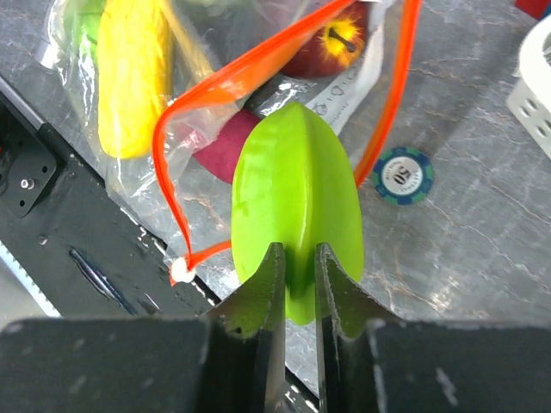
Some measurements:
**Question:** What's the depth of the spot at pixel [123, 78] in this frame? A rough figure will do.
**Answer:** Approximately 24 cm.

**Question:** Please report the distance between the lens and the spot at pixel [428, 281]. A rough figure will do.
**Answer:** Approximately 24 cm.

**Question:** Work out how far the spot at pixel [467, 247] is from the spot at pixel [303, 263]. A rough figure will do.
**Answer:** Approximately 15 cm.

